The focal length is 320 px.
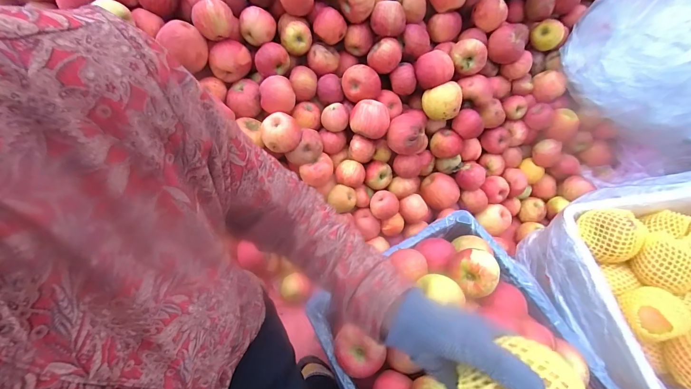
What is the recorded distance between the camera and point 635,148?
851mm

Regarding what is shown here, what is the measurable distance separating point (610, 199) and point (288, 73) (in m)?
0.720

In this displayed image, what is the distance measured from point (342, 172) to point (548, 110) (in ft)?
1.783

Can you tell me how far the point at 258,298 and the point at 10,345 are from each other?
340 millimetres

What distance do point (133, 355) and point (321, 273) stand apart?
0.181 metres

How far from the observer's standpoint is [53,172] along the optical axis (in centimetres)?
16.1

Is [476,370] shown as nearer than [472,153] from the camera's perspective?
Yes

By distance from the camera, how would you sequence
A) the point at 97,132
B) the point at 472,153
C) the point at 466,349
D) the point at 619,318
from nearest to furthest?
the point at 97,132 < the point at 466,349 < the point at 619,318 < the point at 472,153

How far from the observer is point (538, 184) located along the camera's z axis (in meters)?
0.897

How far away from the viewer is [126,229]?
194mm

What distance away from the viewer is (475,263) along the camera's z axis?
1.572 ft

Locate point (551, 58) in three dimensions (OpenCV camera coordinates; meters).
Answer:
(0.544, -0.359, 0.850)

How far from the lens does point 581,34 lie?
0.804 m

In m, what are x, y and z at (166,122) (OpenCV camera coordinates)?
(-0.107, -0.043, 0.192)

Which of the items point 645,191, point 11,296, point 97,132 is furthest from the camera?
point 645,191

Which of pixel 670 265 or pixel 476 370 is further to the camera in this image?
pixel 670 265

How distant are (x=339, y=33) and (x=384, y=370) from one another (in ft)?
2.205

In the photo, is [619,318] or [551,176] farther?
[551,176]

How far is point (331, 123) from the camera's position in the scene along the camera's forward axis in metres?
0.726

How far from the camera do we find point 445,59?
0.721 meters

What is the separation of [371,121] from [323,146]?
14.2 centimetres

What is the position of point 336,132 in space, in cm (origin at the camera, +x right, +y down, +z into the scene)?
(-2.1, -14.7, 76.3)

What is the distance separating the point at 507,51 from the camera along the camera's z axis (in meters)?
0.774
